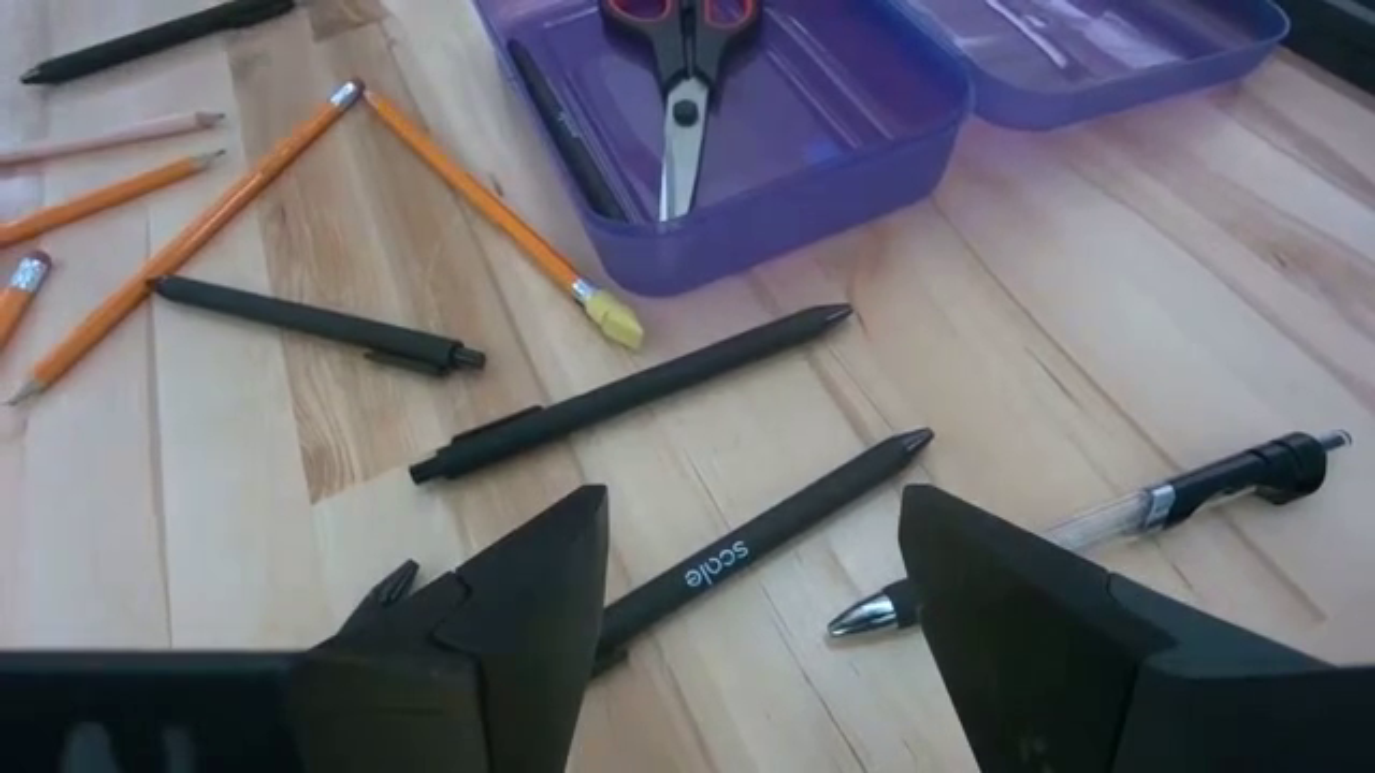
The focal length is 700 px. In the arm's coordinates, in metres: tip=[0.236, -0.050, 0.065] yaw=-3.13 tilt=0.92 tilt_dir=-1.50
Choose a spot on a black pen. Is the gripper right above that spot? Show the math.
Black pen: pixel (538, 426)
Going straight down, the gripper lands at: (761, 636)
Gap right in the image ≈ -0.063 m
Gap up in the image ≈ 0.061 m
Image right, in the arm's axes = (cos(yaw), sin(yaw)) = (cos(-3.13), sin(-3.13)) = (-1.000, -0.012)
Image up, in the arm's axes = (-sin(yaw), cos(yaw)) = (0.012, -1.000)
Move = gap right * image right + gap up * image up = -0.063 * (-1.000, -0.012) + 0.061 * (0.012, -1.000) = (0.064, -0.060) m
New position = tip + move = (0.236, -0.050) + (0.064, -0.060) = (0.300, -0.110) m
Distance to move = sqrt(0.064^2 + (-0.060)^2) = 0.088 m
Lined up (within 0.02 m)? 0.088 >= 0.02, so no
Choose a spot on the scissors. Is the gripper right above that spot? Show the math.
Scissors: pixel (703, 41)
Going straight down, the gripper lands at: (761, 636)
Gap right in the image ≈ -0.012 m
Gap up in the image ≈ 0.242 m
Image right, in the arm's axes = (cos(yaw), sin(yaw)) = (cos(-3.13), sin(-3.13)) = (-1.000, -0.012)
Image up, in the arm's axes = (-sin(yaw), cos(yaw)) = (0.012, -1.000)
Move = gap right * image right + gap up * image up = -0.012 * (-1.000, -0.012) + 0.242 * (0.012, -1.000) = (0.015, -0.242) m
New position = tip + move = (0.236, -0.050) + (0.015, -0.242) = (0.251, -0.292) m
Distance to move = sqrt(0.015^2 + (-0.242)^2) = 0.242 m
Lined up (within 0.02 m)? 0.242 >= 0.02, so no
